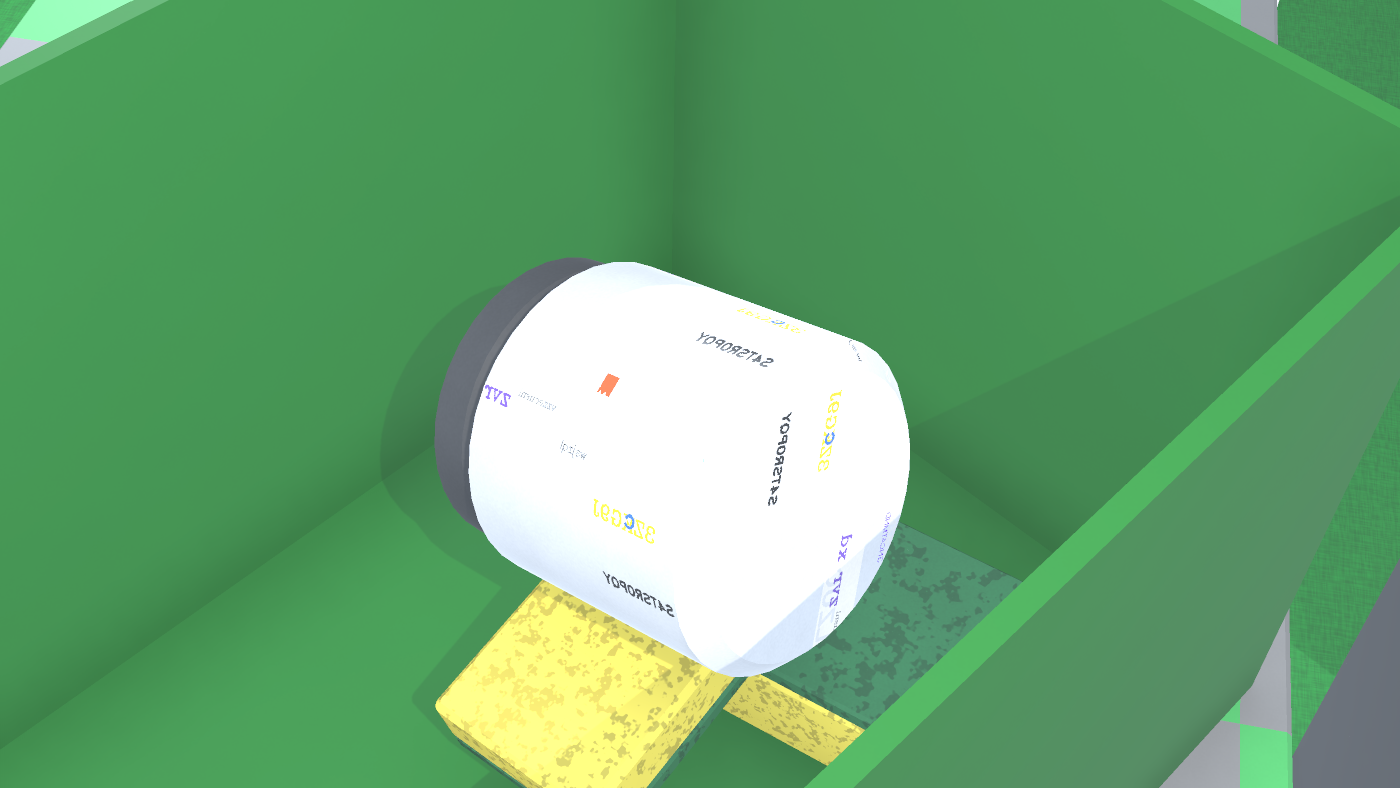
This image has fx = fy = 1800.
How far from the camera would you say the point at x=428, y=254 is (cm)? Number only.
55.9
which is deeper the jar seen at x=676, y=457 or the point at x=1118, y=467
point at x=1118, y=467
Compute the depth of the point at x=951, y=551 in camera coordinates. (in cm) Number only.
55.0
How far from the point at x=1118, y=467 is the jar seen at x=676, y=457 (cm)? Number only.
18.6
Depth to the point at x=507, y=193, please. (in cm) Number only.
57.2
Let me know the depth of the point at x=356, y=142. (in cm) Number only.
50.6
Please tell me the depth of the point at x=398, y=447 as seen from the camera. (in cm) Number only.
60.6
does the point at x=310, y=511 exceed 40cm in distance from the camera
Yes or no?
yes
